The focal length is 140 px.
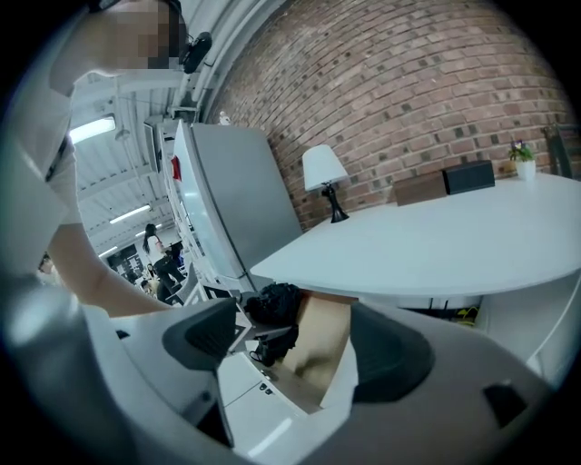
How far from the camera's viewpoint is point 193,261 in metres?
1.769

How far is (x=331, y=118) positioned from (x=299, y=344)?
3.453 feet

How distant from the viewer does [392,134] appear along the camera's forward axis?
0.465 meters

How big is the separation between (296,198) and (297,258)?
645 mm

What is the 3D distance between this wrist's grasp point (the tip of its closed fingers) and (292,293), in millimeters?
165

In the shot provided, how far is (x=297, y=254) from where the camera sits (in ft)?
1.482

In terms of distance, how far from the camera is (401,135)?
1.448 ft

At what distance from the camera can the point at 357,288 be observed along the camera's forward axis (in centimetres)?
20.5

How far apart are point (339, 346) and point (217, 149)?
3.182 feet

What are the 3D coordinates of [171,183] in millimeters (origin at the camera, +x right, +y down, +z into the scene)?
(-928, -387, 817)

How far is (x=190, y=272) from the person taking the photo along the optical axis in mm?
1097

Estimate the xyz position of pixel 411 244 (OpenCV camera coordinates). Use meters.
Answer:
(0.258, 0.025, 0.240)

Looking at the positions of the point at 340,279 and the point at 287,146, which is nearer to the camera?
the point at 340,279

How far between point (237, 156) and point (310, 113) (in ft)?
1.643

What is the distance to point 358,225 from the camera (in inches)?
19.29

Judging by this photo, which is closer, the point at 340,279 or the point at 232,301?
the point at 232,301

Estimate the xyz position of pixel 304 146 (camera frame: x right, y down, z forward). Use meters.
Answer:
(0.079, -0.543, 0.774)

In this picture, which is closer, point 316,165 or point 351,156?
point 316,165

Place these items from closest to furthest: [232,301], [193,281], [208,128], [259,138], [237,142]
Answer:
[232,301] < [208,128] < [237,142] < [259,138] < [193,281]

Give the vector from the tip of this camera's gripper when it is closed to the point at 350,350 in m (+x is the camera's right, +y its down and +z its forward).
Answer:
(0.141, 0.213, 0.135)

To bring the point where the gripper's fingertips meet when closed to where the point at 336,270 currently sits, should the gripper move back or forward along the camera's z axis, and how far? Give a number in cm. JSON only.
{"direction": "forward", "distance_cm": 17.2}

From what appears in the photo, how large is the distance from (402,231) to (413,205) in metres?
0.230

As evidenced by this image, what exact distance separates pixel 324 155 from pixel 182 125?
703 millimetres

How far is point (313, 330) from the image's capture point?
1.370ft

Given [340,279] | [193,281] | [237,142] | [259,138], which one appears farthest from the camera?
[193,281]

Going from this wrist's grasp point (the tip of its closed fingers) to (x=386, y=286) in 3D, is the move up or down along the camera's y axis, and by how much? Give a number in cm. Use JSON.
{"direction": "down", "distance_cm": 2.9}

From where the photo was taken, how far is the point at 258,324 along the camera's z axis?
219mm
